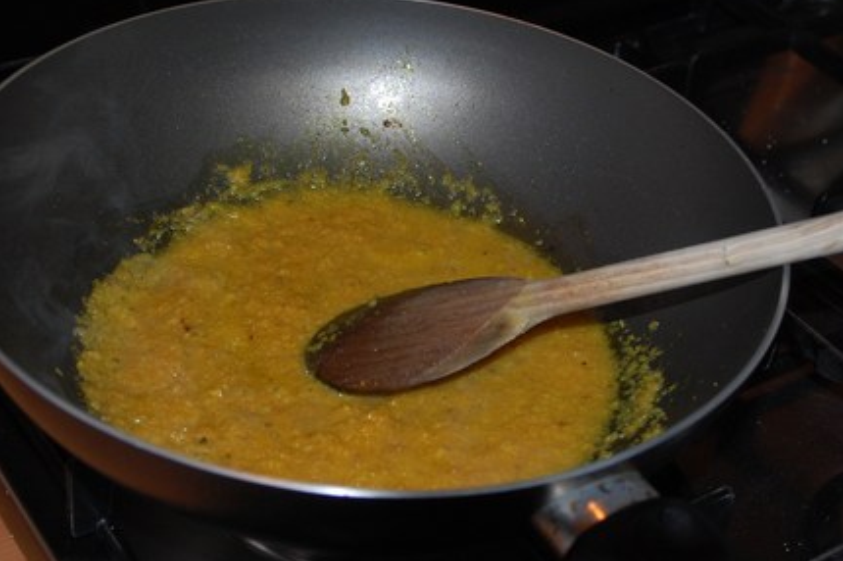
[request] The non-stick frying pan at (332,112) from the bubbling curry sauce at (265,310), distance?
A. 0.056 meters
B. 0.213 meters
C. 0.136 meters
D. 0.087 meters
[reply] D
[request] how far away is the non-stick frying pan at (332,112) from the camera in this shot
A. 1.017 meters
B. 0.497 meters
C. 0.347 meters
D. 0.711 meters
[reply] D
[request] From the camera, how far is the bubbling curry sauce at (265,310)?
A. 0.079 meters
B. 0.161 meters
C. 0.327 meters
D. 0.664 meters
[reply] D
